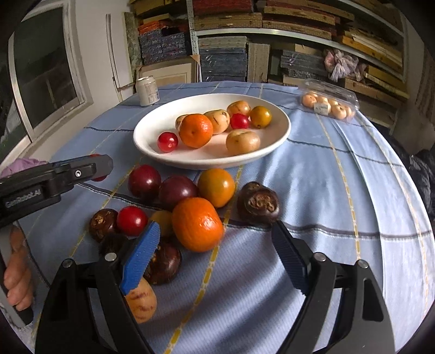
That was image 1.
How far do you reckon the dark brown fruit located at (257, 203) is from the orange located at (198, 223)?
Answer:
2.4 inches
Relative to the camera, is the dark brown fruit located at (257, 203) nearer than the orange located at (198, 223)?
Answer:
nope
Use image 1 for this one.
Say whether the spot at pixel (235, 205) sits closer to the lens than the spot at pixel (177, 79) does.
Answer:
yep
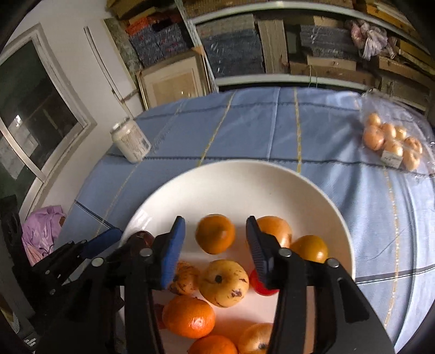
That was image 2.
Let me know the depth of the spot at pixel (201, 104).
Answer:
16.3 inches
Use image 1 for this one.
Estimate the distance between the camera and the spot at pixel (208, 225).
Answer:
4.7 inches
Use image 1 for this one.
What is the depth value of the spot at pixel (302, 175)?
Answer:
7.8 inches
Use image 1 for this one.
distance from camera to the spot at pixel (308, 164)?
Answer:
8.3 inches
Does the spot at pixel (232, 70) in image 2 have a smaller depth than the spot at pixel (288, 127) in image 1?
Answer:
nope
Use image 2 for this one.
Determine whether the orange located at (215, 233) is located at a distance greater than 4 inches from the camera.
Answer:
yep
